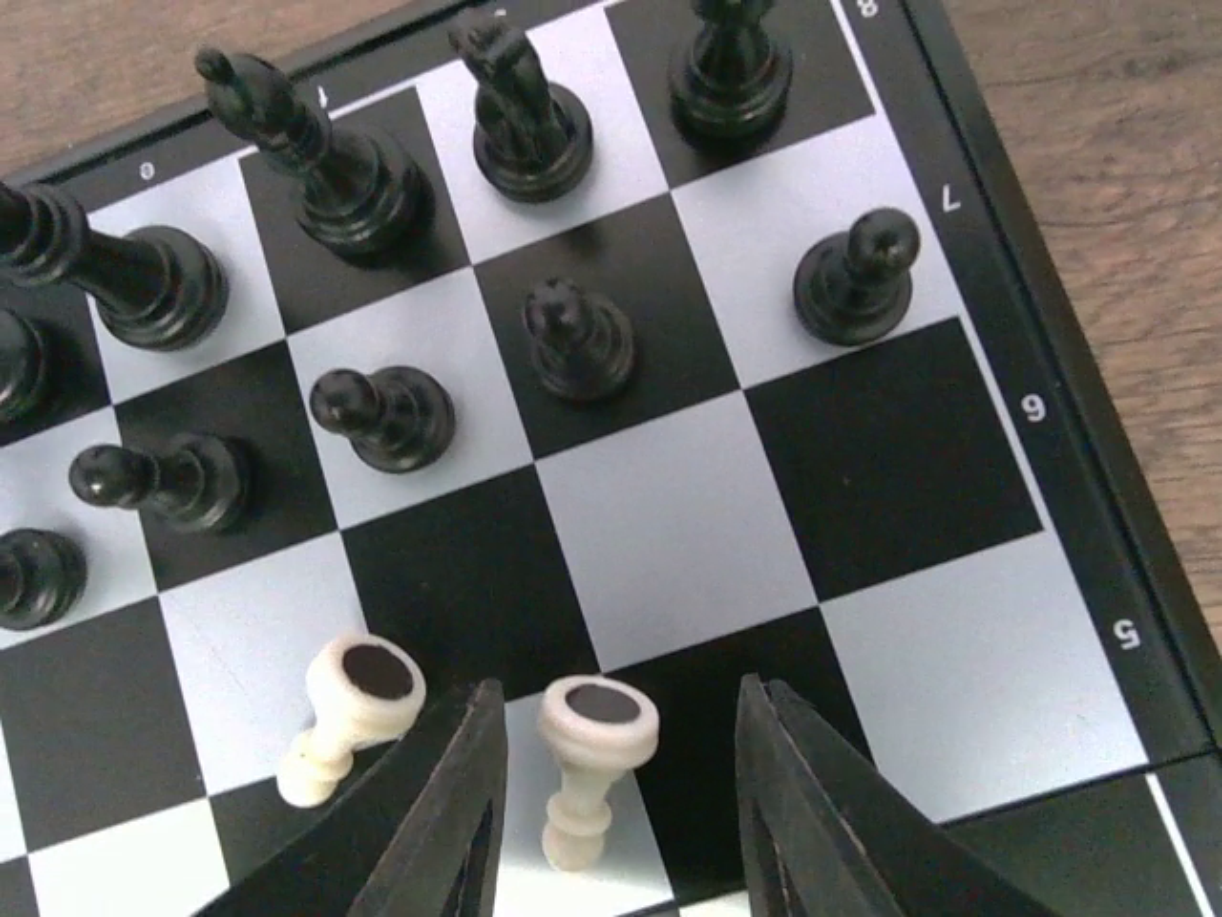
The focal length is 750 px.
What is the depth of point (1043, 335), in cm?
10.2
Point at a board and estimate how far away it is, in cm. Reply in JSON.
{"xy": [905, 526], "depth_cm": 10.2}
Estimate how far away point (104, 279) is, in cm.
10.3
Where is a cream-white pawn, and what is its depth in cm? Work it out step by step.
Location: (367, 688)
Edges: (282, 761), (406, 653)
Size in pixels = √((406 − 282)² + (761 − 653)²) = 164 px
Actual size ≈ 2.3 cm
Depth = focal length × actual size ÷ size in pixels = 750 × 2.3 ÷ 164 = 10.5 cm
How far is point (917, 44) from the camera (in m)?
0.108
